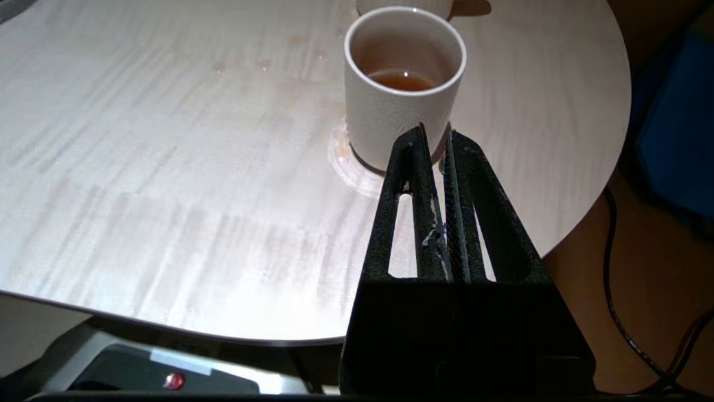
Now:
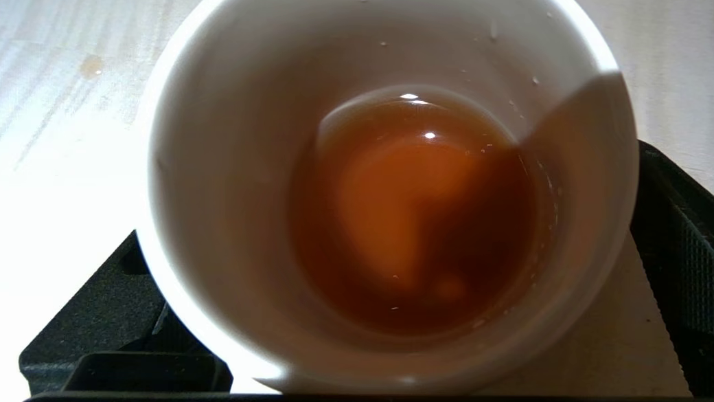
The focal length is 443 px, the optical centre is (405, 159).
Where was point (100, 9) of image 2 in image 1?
[223, 40]
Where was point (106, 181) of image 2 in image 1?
[232, 117]
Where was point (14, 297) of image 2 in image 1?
[180, 168]
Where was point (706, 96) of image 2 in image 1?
[521, 93]
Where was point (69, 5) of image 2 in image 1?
[204, 37]
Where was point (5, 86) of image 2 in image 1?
[167, 72]
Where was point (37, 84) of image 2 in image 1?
[187, 72]
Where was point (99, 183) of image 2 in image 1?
[228, 118]
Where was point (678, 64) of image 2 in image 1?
[509, 82]
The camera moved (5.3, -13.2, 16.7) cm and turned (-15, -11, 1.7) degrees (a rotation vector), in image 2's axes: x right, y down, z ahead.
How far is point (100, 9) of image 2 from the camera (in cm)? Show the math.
Match in image 1: (223, 40)
Lens distortion: small
With the camera's turn undone = (223, 40) rotated by (15, 11, -1.7) degrees = (297, -80)
Shift in x = 297 - 100 = 197 px
Pixels from centre = 297 - 405 = -108 px
Depth = (focal length × move right - pixels from centre × move ahead) / shift = (443 × 5.3 - (-108) × 16.7) / 197 = (2347.9 - (-1803.6)) / 197 = 4151.5 / 197 = 21.1 cm
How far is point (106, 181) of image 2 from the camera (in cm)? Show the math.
Match in image 1: (232, 117)
Lens distortion: small
With the camera's turn undone = (232, 117) rotated by (15, 11, -1.7) degrees = (315, 4)
Shift in x = 315 - 106 = 209 px
Pixels from centre = 315 - 405 = -90 px
Depth = (focal length × move right - pixels from centre × move ahead) / shift = (443 × 5.3 - (-90) × 16.7) / 209 = (2347.9 - (-1503)) / 209 = 3850.9 / 209 = 18.4 cm
